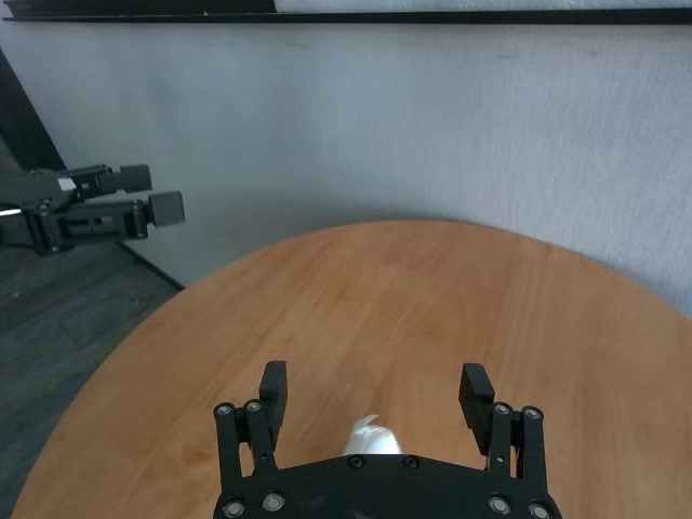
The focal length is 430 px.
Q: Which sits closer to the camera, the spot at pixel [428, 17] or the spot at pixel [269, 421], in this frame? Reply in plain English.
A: The spot at pixel [269, 421] is nearer.
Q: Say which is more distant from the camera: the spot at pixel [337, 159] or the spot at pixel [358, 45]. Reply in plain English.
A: Looks like the spot at pixel [337, 159].
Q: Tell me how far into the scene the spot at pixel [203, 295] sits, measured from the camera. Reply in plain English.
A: Close to 20.1 in.
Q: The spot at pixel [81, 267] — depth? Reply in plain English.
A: Around 82.9 in.
